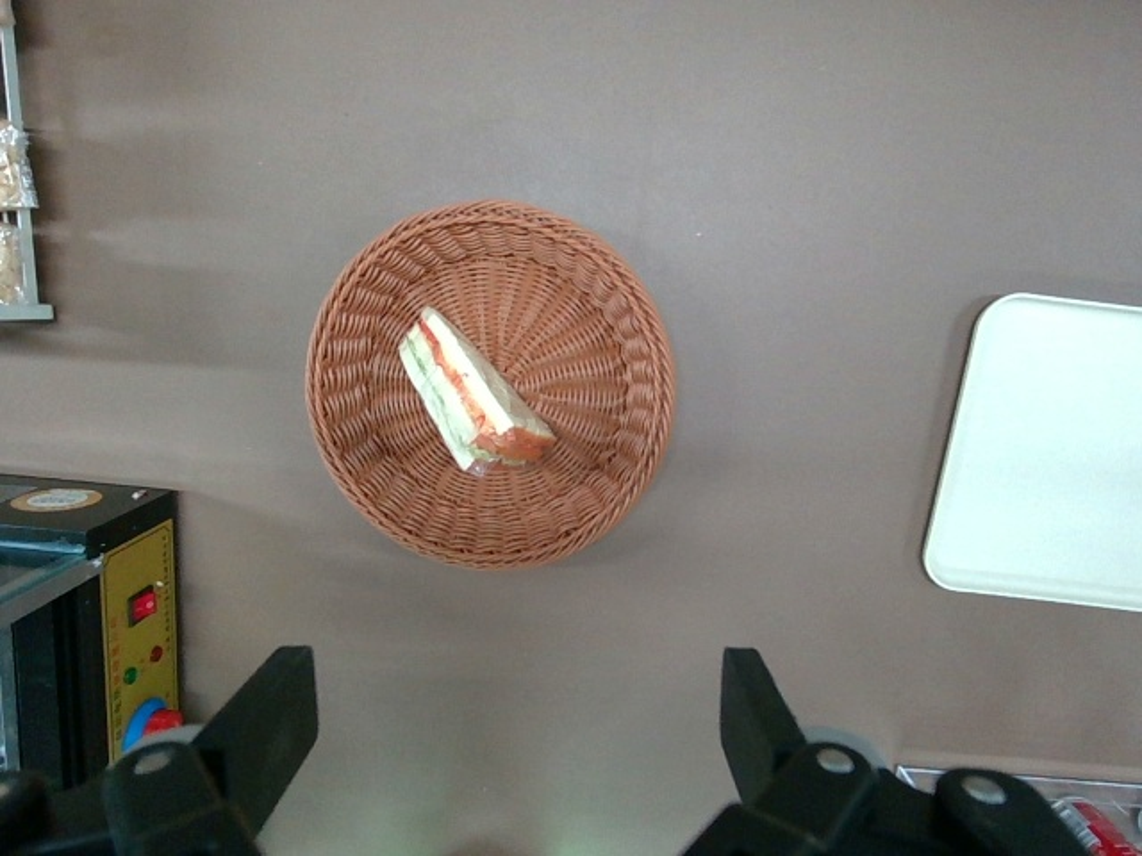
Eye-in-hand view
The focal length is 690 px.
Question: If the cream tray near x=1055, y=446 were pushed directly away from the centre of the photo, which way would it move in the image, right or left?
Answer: right

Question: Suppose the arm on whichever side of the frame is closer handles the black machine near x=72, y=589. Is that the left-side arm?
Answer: yes

